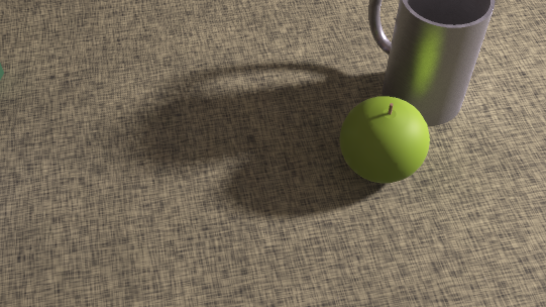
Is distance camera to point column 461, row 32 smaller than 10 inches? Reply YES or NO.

NO

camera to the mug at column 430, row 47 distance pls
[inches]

21.2 inches

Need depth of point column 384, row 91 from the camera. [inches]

24.3 inches

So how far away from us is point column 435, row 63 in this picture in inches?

21.6 inches

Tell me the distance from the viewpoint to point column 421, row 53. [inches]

21.5 inches

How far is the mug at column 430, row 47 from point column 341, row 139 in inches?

3.7 inches

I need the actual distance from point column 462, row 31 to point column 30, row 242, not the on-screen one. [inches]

14.0 inches

